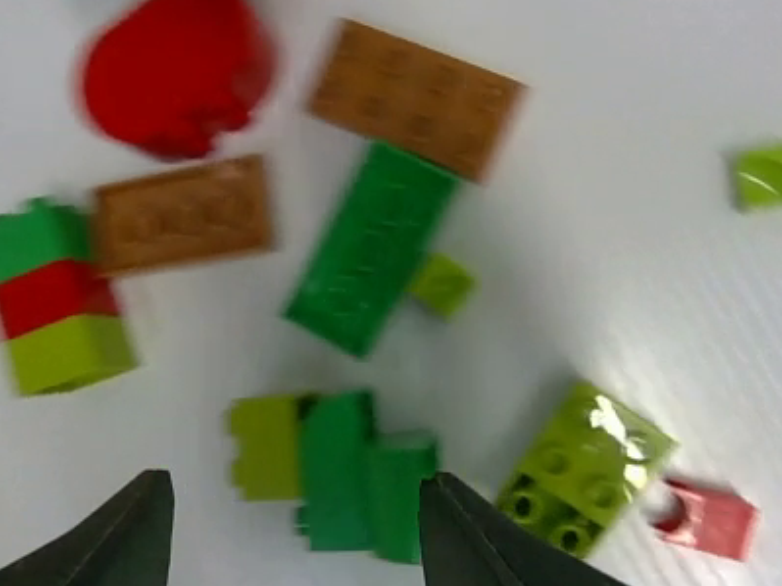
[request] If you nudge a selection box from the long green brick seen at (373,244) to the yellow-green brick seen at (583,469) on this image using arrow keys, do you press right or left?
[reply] right
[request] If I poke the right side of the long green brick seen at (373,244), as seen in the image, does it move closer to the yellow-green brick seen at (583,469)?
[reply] no
